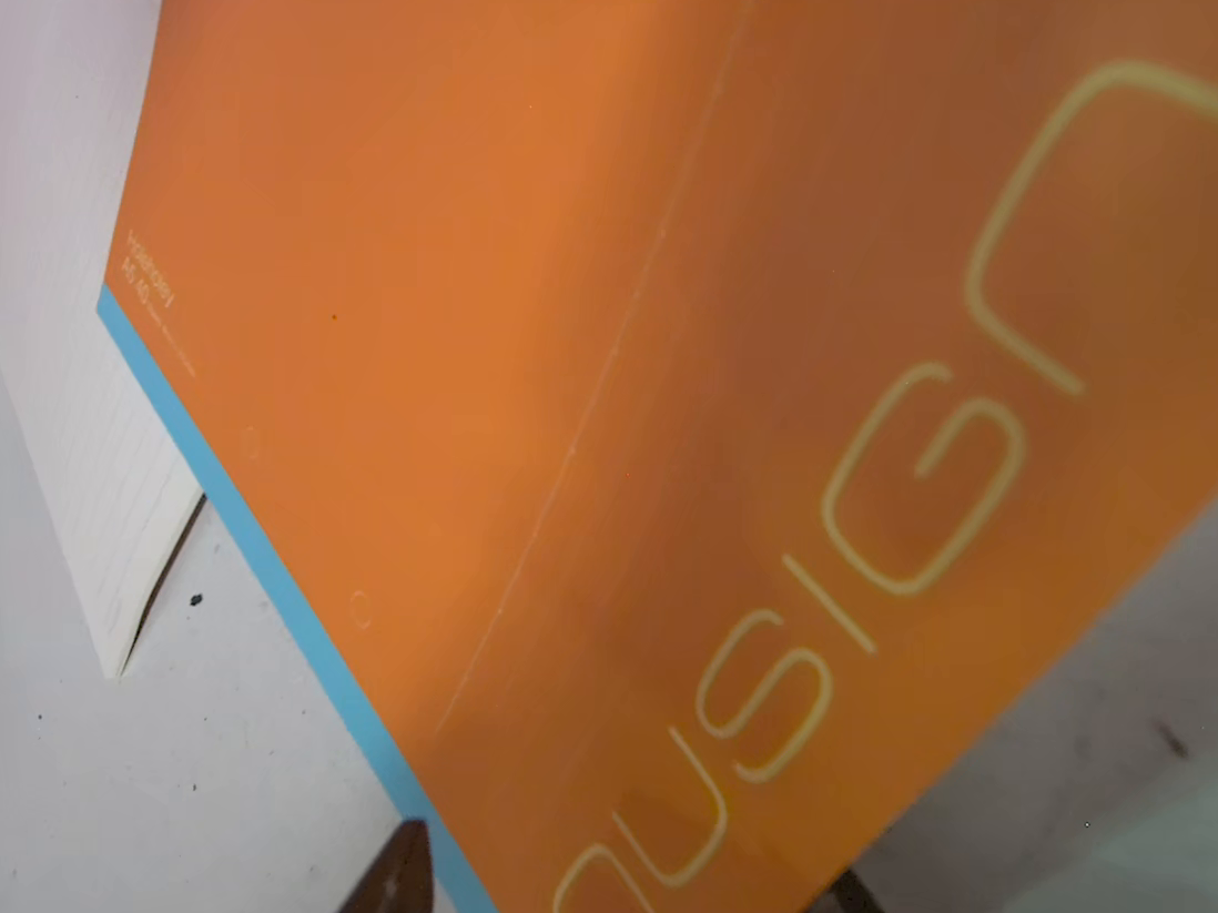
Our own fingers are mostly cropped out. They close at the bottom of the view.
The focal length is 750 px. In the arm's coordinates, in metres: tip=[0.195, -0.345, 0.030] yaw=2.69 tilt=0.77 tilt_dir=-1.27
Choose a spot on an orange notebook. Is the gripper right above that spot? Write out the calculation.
Orange notebook: at (566, 308)
Spot straight below the gripper: (660, 822)
Error right in the picture ≈ -0.007 m
Error up in the picture ≈ 0.069 m
Picture right, in the arm's axes = (cos(yaw), sin(yaw)) = (cos(2.69), sin(2.69)) = (-0.900, 0.436)
Picture up, in the arm's axes = (-sin(yaw), cos(yaw)) = (-0.436, -0.900)
Move = error right × picture right + error up × picture up = -0.007 × (-0.900, 0.436) + 0.069 × (-0.436, -0.900) = (-0.024, -0.065) m
Target = tip + move = (0.195, -0.345) + (-0.024, -0.065) = (0.171, -0.410) m
Length of the move = √((-0.024)² + (-0.065)²) = 0.069 m
Lined up (within 0.02 m)? 0.069 ≥ 0.02, so no
